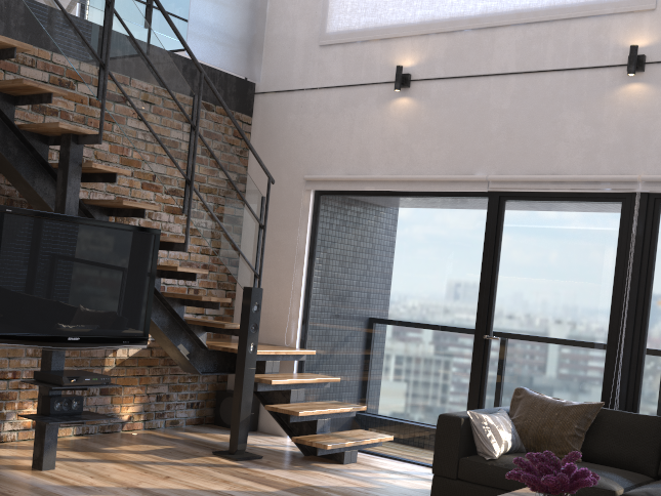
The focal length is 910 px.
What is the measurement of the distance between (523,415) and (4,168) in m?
3.46

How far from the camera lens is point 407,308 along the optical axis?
694 centimetres

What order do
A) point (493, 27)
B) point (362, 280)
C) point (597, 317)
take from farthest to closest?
1. point (362, 280)
2. point (493, 27)
3. point (597, 317)

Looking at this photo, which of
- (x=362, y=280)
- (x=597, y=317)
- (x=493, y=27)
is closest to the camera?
(x=597, y=317)

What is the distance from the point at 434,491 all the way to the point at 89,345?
220cm

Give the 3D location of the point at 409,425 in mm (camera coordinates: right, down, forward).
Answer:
(595, 1342, 6832)

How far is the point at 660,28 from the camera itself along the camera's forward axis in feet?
19.8

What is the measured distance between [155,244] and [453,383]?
2450mm

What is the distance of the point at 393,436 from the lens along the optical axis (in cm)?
690

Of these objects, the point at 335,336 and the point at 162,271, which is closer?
the point at 162,271

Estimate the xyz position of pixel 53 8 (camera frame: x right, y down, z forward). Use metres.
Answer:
(-1.51, -1.31, 4.99)

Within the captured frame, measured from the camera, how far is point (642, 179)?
5957 mm

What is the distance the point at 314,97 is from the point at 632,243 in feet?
9.41

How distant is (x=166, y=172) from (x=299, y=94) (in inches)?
86.4

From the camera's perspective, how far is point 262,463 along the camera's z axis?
20.2 ft

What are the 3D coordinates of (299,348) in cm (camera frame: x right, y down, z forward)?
(-25, 82, 734)

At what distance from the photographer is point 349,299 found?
724cm

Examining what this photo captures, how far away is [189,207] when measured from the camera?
19.2ft

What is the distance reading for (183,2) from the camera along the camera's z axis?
7302 millimetres

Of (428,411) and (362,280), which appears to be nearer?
(428,411)

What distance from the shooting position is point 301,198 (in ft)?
24.7

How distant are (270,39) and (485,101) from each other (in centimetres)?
214

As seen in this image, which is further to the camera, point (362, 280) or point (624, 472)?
point (362, 280)
